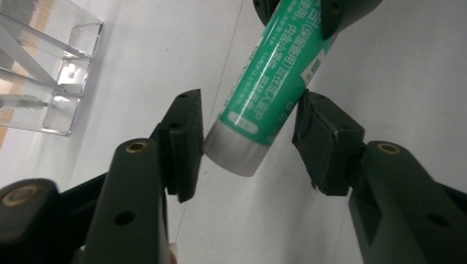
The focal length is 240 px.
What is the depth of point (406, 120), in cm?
11.1
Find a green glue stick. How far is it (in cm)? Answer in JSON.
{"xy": [292, 48], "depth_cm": 8.0}
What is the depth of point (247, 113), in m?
0.081
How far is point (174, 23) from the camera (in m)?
0.198
